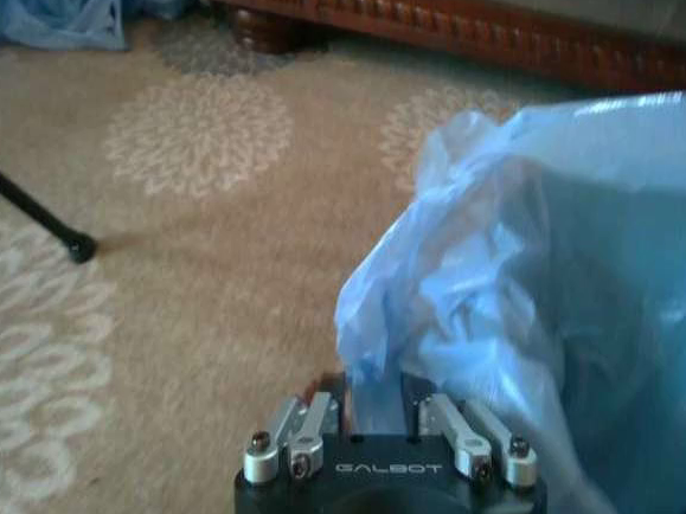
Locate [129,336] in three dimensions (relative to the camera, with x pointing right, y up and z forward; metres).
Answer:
(-0.249, -0.070, 0.457)

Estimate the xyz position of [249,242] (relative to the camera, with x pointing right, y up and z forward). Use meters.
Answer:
(-0.135, 0.016, 0.563)

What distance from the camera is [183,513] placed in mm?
355

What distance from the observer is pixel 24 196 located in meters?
0.454

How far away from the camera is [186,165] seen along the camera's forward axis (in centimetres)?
65.3

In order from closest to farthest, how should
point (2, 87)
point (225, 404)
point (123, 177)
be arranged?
point (225, 404) < point (123, 177) < point (2, 87)

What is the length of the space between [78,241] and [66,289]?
5.2 centimetres

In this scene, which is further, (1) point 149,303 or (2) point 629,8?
(2) point 629,8

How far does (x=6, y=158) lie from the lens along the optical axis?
2.060ft

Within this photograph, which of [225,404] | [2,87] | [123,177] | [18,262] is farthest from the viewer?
[2,87]

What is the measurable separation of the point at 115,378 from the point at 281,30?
2.263 ft

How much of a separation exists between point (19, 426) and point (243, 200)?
1.110 feet

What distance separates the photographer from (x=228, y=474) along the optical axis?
37.7 cm

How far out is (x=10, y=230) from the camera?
0.538m

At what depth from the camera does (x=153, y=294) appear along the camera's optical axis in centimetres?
49.5

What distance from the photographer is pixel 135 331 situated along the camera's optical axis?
462 millimetres

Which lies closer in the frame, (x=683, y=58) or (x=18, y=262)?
(x=18, y=262)

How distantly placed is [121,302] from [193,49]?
0.581 m

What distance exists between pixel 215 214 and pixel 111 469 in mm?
297

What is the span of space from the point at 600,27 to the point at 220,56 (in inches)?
30.98

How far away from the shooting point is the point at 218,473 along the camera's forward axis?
0.378 meters

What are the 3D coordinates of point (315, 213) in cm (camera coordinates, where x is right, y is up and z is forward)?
(-4.2, 5.1, 60.8)
